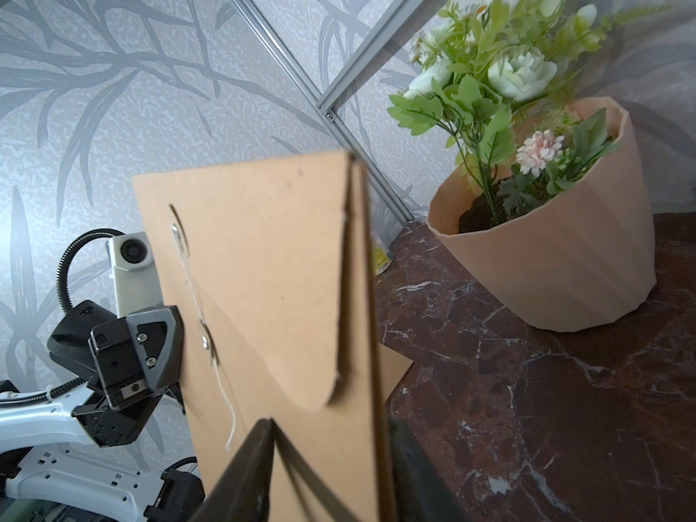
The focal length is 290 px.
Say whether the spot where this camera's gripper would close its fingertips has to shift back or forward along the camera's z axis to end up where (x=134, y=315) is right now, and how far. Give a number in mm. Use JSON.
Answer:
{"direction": "forward", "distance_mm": 139}

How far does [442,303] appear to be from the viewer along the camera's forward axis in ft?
1.804

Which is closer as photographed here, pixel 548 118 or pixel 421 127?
pixel 548 118

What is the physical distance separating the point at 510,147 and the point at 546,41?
0.091m

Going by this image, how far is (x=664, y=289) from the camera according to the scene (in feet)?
1.105

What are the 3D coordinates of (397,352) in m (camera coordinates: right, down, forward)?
(0.087, 0.155, 0.540)

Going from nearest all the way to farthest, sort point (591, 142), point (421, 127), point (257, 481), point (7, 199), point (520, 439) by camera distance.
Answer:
point (257, 481) → point (591, 142) → point (520, 439) → point (421, 127) → point (7, 199)

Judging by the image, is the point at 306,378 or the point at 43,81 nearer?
the point at 306,378

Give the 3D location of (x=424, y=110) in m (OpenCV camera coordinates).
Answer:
(0.089, -0.166, 0.357)

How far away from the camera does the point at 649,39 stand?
0.328 metres

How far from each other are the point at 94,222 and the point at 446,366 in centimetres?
78.5

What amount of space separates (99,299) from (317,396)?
0.818 m

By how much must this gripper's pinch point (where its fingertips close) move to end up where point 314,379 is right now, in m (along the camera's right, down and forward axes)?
(-0.002, -0.023, -0.022)

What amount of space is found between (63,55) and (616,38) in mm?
945

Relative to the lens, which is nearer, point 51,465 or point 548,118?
point 548,118

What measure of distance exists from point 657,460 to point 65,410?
1.917 ft

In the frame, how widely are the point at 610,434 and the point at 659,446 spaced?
0.030m

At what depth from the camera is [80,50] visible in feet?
1.943

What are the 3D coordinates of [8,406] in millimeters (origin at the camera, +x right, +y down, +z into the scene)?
(-425, 170, 333)

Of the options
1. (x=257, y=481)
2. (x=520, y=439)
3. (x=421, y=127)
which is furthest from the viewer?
(x=421, y=127)

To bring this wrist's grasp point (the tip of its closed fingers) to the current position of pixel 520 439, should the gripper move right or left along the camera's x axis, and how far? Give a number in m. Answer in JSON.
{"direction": "right", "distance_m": 0.189}

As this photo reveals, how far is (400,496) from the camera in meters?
0.070

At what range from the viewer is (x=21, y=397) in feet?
1.138

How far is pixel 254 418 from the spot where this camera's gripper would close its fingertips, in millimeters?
32

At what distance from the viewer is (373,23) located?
1.721 feet

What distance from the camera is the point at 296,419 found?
0.274 ft

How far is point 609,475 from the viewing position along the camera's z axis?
0.876 ft
